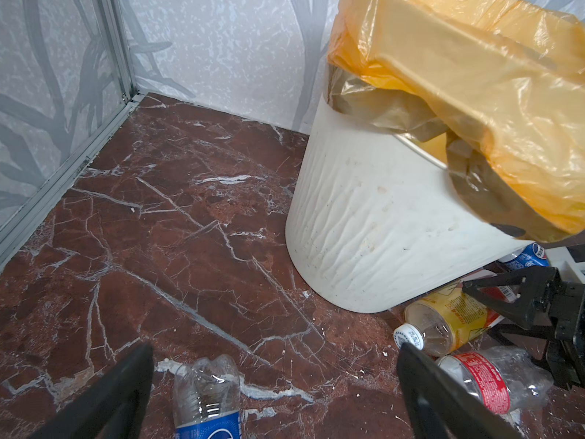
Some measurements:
<question>Work out how far point [141, 353] is from the camera's viewpoint. (in centimetres)</question>
<answer>The depth at point [141, 353] is 8.5 centimetres.</answer>
<question>checking depth order, point [327, 404] or point [302, 119] nearer the camera?</question>
<answer>Out of point [327, 404] and point [302, 119], closest to the camera is point [327, 404].</answer>
<question>What is the distance between the camera and point [263, 190] (centimetres)?</question>
<answer>The depth at point [263, 190] is 44.0 centimetres.</answer>
<question>Farther one, point [341, 369] or point [248, 183]?</question>
<answer>Comparing point [248, 183] and point [341, 369], the more distant object is point [248, 183].</answer>
<question>How far is point [196, 402] from me, looking through this camera (centimetres)?</question>
<answer>From where the picture was taken, point [196, 402] is about 20.7 centimetres away.</answer>
